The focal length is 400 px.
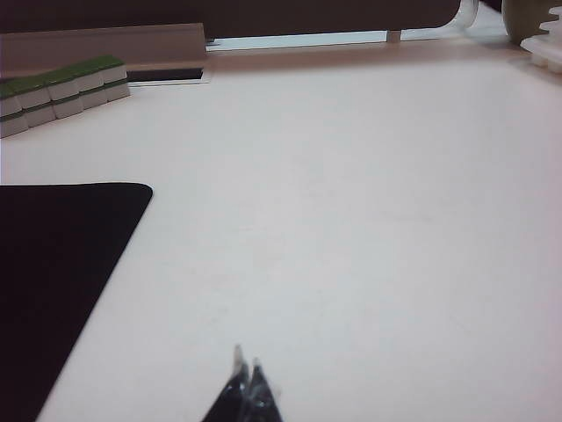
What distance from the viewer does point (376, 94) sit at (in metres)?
0.52

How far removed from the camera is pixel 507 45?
2.174 ft

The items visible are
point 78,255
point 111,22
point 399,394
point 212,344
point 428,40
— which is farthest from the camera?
point 428,40

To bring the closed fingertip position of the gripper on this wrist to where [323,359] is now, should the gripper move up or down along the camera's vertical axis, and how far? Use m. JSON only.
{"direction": "down", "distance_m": 0.045}

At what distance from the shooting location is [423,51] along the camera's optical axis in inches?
25.73

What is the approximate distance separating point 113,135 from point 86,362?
0.29 meters

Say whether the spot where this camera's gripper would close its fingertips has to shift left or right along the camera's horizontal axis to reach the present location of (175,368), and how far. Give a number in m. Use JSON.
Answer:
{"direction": "left", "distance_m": 0.052}

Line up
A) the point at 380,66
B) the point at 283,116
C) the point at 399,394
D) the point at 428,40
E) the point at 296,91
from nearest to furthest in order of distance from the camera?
the point at 399,394 < the point at 283,116 < the point at 296,91 < the point at 380,66 < the point at 428,40

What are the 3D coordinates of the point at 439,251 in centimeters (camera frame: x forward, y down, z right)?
(28.5, 2.9, 10.9)

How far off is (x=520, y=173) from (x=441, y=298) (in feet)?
0.59

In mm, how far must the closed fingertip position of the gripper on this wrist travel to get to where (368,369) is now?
139

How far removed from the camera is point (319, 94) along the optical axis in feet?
1.73

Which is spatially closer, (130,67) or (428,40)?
(130,67)

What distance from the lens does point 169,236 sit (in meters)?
0.31

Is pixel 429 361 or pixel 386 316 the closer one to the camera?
pixel 429 361

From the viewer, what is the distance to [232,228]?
31.3 centimetres

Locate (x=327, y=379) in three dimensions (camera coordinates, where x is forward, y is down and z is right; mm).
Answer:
(212, 90, 22)

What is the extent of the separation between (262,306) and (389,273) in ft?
0.29

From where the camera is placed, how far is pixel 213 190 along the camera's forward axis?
14.06 inches

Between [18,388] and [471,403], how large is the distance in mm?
233

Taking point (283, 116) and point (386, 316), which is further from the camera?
point (283, 116)

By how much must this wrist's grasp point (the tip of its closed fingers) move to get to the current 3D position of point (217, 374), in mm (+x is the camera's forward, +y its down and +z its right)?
(121, 51, -28)

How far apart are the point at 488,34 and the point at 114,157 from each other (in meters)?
0.67

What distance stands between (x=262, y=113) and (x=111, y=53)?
33.5 cm

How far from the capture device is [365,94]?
0.52m

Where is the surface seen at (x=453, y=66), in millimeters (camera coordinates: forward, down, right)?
(593, -212, 248)

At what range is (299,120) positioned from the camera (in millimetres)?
467
